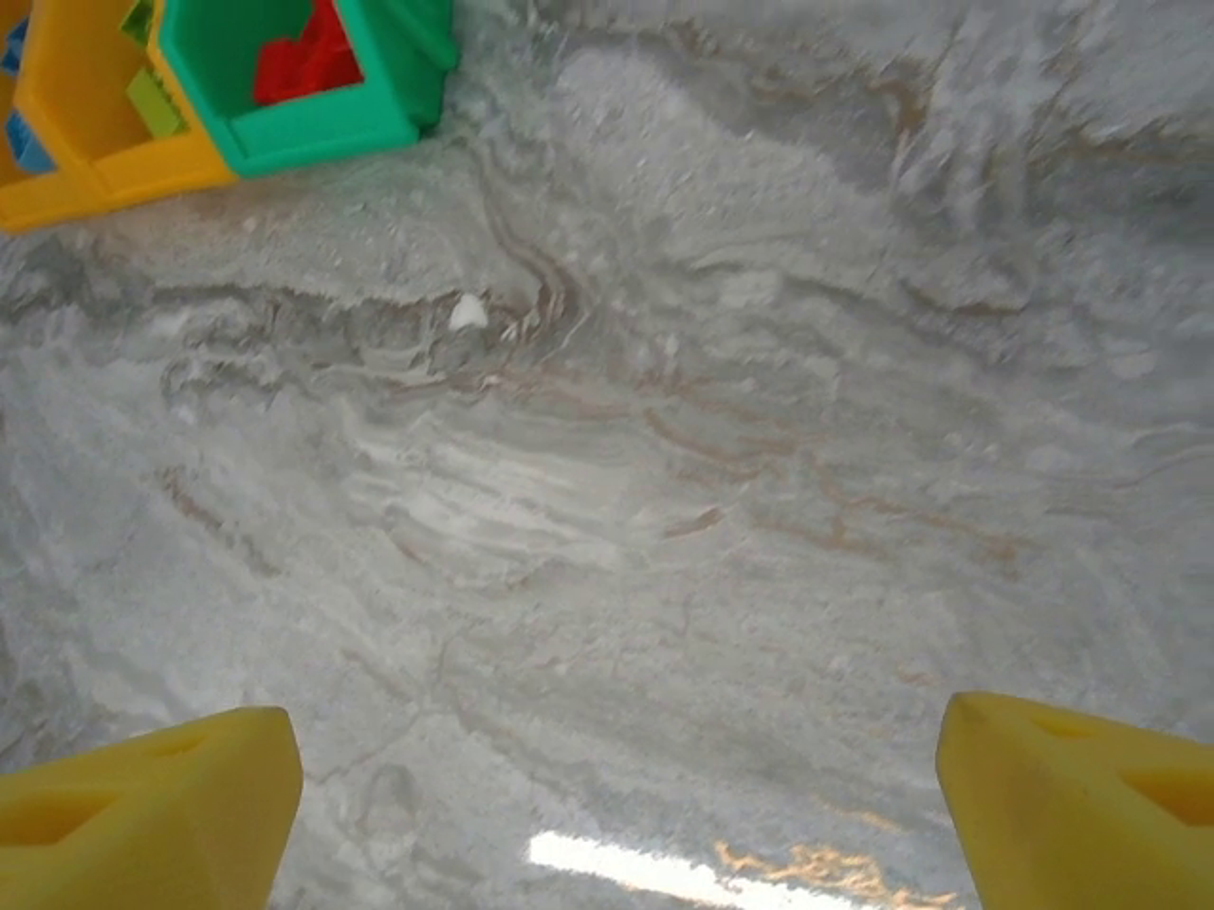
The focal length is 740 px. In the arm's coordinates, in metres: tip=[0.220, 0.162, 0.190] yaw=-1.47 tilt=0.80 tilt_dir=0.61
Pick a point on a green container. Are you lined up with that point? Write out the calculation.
Green container: pixel (213, 38)
Where the gripper would land if lowered straight down: (856, 669)
Gap right in the picture ≈ -0.266 m
Gap up in the picture ≈ 0.307 m
Picture right, in the arm's axes = (cos(yaw), sin(yaw)) = (cos(-1.47), sin(-1.47)) = (0.101, -0.995)
Picture up, in the arm's axes = (-sin(yaw), cos(yaw)) = (0.995, 0.101)
Move = gap right × picture right + gap up × picture up = -0.266 × (0.101, -0.995) + 0.307 × (0.995, 0.101) = (0.279, 0.296) m
Target = tip + move = (0.220, 0.162) + (0.279, 0.296) = (0.499, 0.458) m
Distance to move = √(0.279² + 0.296²) = 0.407 m
Lined up (within 0.02 m)? 0.407 ≥ 0.02, so no
